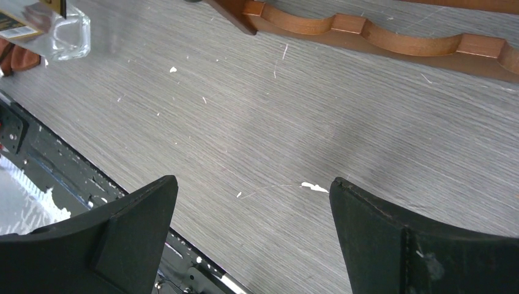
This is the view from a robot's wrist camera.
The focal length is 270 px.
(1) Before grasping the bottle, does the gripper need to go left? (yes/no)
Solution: Yes.
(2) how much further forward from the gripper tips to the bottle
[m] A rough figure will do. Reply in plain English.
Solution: Counting only the direction the gripper points, the bottle is ahead of the jaw tips by 0.25m.
